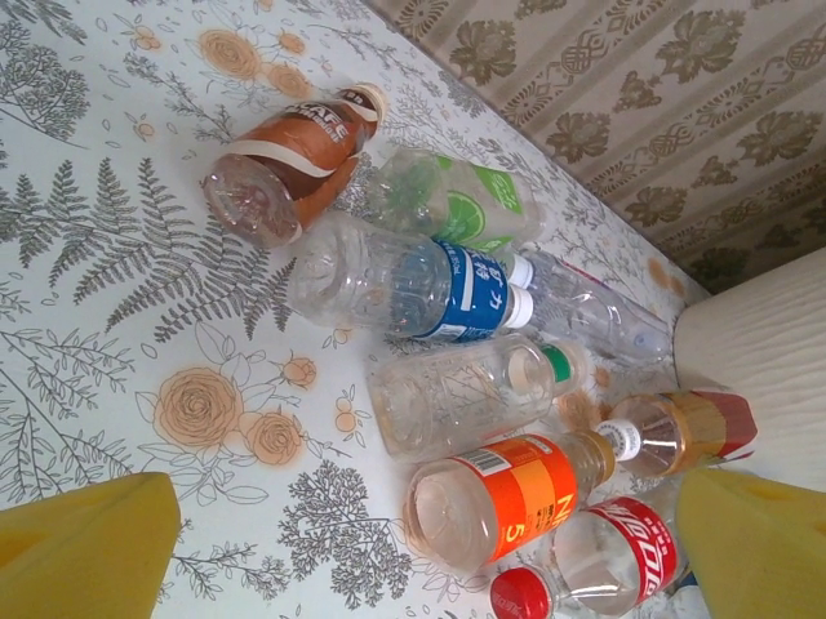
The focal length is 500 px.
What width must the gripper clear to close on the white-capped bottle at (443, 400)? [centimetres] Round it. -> Somewhere near 6 cm.
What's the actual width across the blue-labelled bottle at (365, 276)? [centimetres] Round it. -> My estimate is 6 cm.
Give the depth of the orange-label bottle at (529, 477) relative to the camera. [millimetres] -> I'd estimate 273 mm.
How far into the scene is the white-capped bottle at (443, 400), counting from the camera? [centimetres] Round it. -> Depth: 27 cm.
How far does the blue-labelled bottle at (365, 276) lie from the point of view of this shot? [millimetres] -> 256 mm from the camera.
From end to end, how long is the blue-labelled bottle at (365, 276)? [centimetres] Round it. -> Somewhere around 16 cm.
